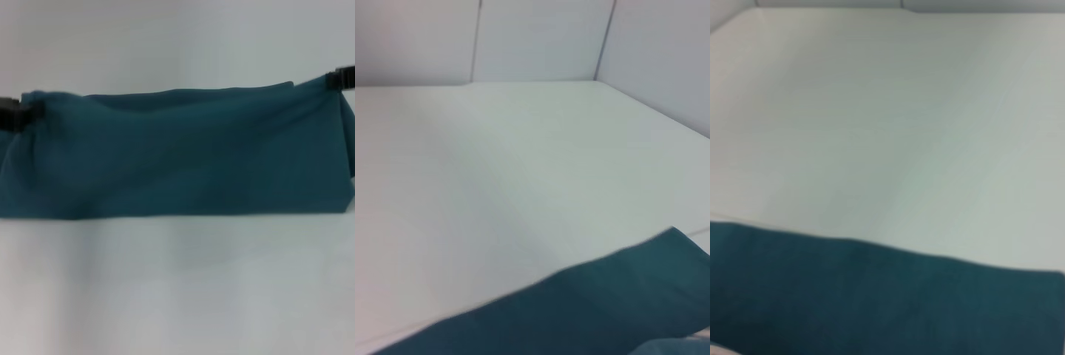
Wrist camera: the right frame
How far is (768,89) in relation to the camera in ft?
2.465

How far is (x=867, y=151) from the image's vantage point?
0.578 m

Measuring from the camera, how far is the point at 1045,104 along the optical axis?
59.1 centimetres

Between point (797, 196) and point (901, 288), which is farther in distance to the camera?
point (797, 196)

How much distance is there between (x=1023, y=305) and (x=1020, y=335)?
2.8cm

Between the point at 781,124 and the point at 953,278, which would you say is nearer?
the point at 953,278

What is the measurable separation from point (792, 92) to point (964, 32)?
31.8 cm

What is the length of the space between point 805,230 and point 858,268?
8.6cm

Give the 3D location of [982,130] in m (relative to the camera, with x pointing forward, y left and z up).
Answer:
(0.570, -0.121, 0.060)

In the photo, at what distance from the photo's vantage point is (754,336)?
0.397 meters

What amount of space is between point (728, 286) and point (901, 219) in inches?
7.22

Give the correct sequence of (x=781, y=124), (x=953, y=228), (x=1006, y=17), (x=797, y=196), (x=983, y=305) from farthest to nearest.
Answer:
(x=1006, y=17) > (x=781, y=124) > (x=797, y=196) > (x=953, y=228) > (x=983, y=305)

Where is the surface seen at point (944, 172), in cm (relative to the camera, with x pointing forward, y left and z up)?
(52.2, -6.7, 0.6)

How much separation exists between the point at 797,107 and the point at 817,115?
48mm

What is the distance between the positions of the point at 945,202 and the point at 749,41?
0.632 m

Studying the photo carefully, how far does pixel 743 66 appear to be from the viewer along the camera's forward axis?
0.837m

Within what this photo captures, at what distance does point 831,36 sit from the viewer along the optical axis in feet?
2.863

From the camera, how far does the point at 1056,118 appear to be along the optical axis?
0.565 meters

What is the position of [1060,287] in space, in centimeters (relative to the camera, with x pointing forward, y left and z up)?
(38.4, -14.9, -9.4)

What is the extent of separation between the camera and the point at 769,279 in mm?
443

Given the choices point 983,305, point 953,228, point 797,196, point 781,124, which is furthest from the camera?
point 781,124

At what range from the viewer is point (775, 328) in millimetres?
400

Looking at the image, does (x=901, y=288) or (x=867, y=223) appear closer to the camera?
(x=901, y=288)
